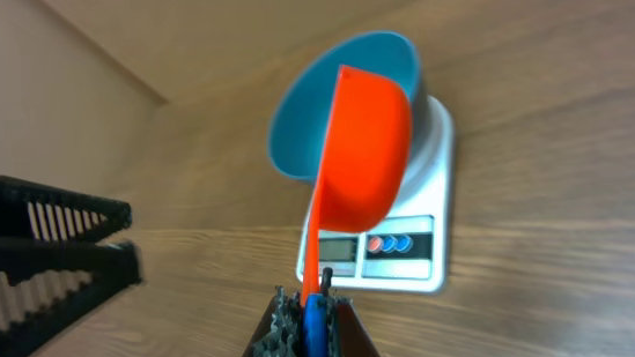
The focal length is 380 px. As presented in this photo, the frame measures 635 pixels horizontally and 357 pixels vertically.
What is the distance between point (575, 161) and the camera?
0.963 feet

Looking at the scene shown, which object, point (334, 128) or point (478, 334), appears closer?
point (334, 128)

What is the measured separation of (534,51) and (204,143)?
0.570 m

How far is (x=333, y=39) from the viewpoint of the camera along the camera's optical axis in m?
0.632

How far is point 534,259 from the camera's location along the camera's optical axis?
275mm

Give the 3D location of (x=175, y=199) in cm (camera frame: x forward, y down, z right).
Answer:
(68.3, 3.8, -25.7)

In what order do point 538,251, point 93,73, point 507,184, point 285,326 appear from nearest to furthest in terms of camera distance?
1. point 285,326
2. point 538,251
3. point 507,184
4. point 93,73

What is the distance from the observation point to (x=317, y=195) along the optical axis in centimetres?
11.5

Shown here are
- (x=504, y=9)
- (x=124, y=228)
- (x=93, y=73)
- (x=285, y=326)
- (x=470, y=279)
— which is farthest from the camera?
(x=93, y=73)

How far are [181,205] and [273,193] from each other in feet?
0.757

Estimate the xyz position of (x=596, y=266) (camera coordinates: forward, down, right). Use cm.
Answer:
(25.0, 6.0, 18.9)

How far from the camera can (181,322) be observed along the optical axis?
0.492 metres

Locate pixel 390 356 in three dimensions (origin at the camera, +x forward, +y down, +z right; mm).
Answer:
(304, 145, 59)

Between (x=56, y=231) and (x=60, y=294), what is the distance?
0.099m

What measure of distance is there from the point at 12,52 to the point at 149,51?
0.263 m

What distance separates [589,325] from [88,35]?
3.235 ft

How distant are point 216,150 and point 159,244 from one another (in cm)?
18.8

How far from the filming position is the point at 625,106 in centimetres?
29.2

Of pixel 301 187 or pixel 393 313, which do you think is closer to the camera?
pixel 393 313

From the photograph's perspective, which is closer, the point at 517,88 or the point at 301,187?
the point at 517,88

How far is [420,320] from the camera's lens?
30.4 centimetres

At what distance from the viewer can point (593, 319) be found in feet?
0.776

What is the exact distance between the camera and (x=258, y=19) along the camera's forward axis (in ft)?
2.183
